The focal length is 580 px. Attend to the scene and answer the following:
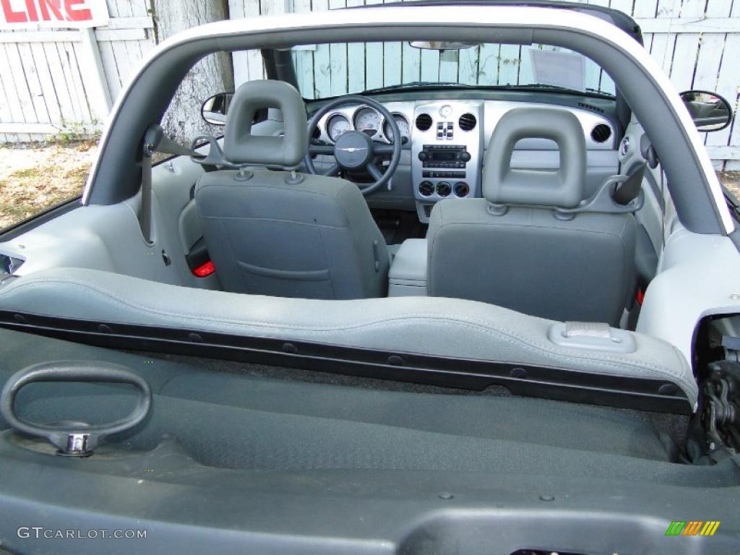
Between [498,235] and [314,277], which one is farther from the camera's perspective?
[314,277]

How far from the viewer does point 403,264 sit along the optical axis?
8.02 feet

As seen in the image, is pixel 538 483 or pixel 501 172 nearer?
pixel 538 483

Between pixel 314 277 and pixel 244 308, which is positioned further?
pixel 314 277

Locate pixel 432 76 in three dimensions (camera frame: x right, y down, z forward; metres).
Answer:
(0.67, -2.17, 6.27)

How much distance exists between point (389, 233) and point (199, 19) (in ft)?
11.3

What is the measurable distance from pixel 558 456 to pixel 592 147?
9.95ft

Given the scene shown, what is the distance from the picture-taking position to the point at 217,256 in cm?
234

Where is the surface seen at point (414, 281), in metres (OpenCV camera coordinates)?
(0.18, 0.02, 2.38)

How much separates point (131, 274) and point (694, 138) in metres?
1.81

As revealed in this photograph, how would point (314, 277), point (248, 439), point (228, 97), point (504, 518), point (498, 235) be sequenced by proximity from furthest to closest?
point (228, 97) → point (314, 277) → point (498, 235) → point (248, 439) → point (504, 518)

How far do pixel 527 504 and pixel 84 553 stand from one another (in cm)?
54

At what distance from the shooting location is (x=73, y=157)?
22.6 ft

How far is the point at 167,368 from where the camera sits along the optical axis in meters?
1.27

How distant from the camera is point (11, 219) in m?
5.30

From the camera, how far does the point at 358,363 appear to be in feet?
3.85

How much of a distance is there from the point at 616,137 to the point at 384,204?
1577mm

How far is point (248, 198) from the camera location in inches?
82.0

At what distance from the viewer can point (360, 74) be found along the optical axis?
6.38 m

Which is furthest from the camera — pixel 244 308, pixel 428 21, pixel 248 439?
pixel 428 21

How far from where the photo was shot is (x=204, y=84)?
6.03m

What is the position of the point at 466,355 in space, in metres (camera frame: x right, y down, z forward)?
(0.19, 0.15, 1.12)

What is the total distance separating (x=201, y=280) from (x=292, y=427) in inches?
67.0
